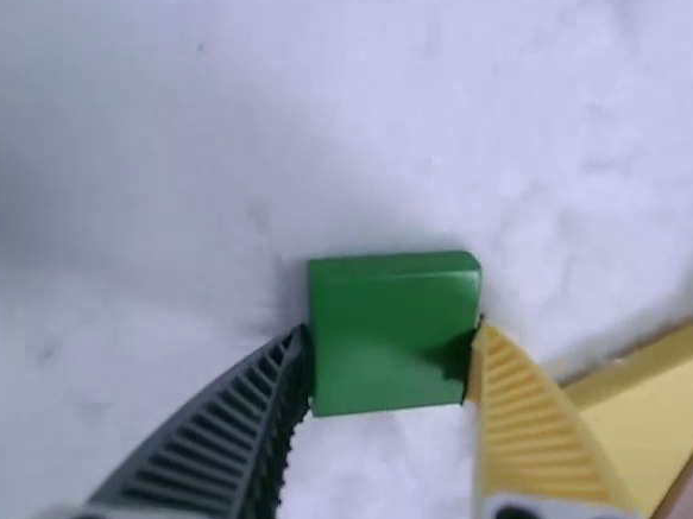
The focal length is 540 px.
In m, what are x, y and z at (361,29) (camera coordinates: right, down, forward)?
(0.003, -0.042, 0.097)

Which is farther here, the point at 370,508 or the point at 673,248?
the point at 370,508

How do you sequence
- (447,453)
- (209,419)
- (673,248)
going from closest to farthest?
(209,419) < (673,248) < (447,453)

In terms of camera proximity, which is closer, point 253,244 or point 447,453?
point 253,244

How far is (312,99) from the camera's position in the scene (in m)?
0.10

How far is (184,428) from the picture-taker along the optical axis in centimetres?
9.2

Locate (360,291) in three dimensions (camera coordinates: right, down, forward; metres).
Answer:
(0.003, 0.006, 0.107)

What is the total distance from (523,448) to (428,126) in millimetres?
61

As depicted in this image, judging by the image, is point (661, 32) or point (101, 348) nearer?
point (661, 32)

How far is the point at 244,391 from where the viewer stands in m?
0.10

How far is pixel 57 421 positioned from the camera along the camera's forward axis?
139 millimetres

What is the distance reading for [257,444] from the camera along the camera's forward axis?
0.09 meters

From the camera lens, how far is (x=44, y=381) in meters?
0.13

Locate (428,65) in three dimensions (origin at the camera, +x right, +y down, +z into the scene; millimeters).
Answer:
(15, -36, 99)

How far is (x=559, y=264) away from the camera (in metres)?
0.12

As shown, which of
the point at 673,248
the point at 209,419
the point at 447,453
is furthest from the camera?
the point at 447,453

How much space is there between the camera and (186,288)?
12.1 centimetres

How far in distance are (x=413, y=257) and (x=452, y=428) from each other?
5.2 centimetres

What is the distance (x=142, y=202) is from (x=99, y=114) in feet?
0.06

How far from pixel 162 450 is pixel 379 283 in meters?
0.05

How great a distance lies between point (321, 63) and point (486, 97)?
32 mm

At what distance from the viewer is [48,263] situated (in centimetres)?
11.9
